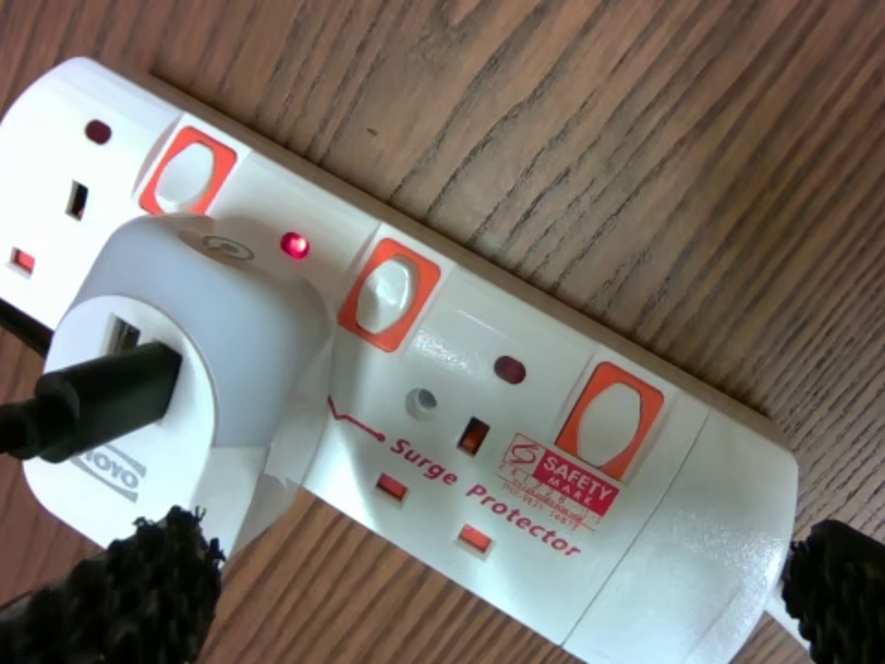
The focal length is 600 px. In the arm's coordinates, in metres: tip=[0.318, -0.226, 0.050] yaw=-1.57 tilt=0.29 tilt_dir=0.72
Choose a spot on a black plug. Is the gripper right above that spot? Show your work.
Black plug: pixel (100, 395)
Where the gripper would land: (546, 464)
Error right in the picture ≈ -0.060 m
Error up in the picture ≈ 0.026 m
Picture right, in the arm's axes = (cos(yaw), sin(yaw)) = (cos(-1.57), sin(-1.57)) = (0.001, -1.000)
Picture up, in the arm's axes = (-sin(yaw), cos(yaw)) = (1.000, 0.001)
Move = error right × picture right + error up × picture up = -0.060 × (0.001, -1.000) + 0.026 × (1.000, 0.001) = (0.026, 0.060) m
New position = tip + move = (0.318, -0.226) + (0.026, 0.060) = (0.344, -0.166) m
Distance to move = √(0.026² + 0.060²) = 0.065 m
Lined up (within 0.02 m)? 0.065 ≥ 0.02, so no
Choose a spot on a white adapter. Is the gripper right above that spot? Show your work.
White adapter: pixel (192, 371)
Where the gripper would land: (546, 464)
Error right in the picture ≈ -0.056 m
Error up in the picture ≈ 0.026 m
Picture right, in the arm's axes = (cos(yaw), sin(yaw)) = (cos(-1.57), sin(-1.57)) = (0.001, -1.000)
Picture up, in the arm's axes = (-sin(yaw), cos(yaw)) = (1.000, 0.001)
Move = error right × picture right + error up × picture up = -0.056 × (0.001, -1.000) + 0.026 × (1.000, 0.001) = (0.026, 0.056) m
New position = tip + move = (0.318, -0.226) + (0.026, 0.056) = (0.344, -0.170) m
Distance to move = √(0.026² + 0.056²) = 0.062 m
Lined up (within 0.02 m)? 0.062 ≥ 0.02, so no
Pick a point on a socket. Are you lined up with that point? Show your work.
Socket: pixel (487, 425)
Where the gripper would land: (546, 464)
Error right in the picture ≈ -0.013 m
Error up in the picture ≈ 0.008 m
Picture right, in the arm's axes = (cos(yaw), sin(yaw)) = (cos(-1.57), sin(-1.57)) = (0.001, -1.000)
Picture up, in the arm's axes = (-sin(yaw), cos(yaw)) = (1.000, 0.001)
Move = error right × picture right + error up × picture up = -0.013 × (0.001, -1.000) + 0.008 × (1.000, 0.001) = (0.008, 0.013) m
New position = tip + move = (0.318, -0.226) + (0.008, 0.013) = (0.326, -0.213) m
Distance to move = √(0.008² + 0.013²) = 0.015 m
Lined up (within 0.02 m)? 0.015 < 0.02, so yes
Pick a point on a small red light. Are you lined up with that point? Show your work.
Small red light: pixel (295, 244)
Where the gripper would land: (546, 464)
Error right in the picture ≈ -0.057 m
Error up in the picture ≈ 0.045 m
Picture right, in the arm's axes = (cos(yaw), sin(yaw)) = (cos(-1.57), sin(-1.57)) = (0.001, -1.000)
Picture up, in the arm's axes = (-sin(yaw), cos(yaw)) = (1.000, 0.001)
Move = error right × picture right + error up × picture up = -0.057 × (0.001, -1.000) + 0.045 × (1.000, 0.001) = (0.045, 0.057) m
New position = tip + move = (0.318, -0.226) + (0.045, 0.057) = (0.363, -0.169) m
Distance to move = √(0.045² + 0.057²) = 0.073 m
Lined up (within 0.02 m)? 0.073 ≥ 0.02, so no
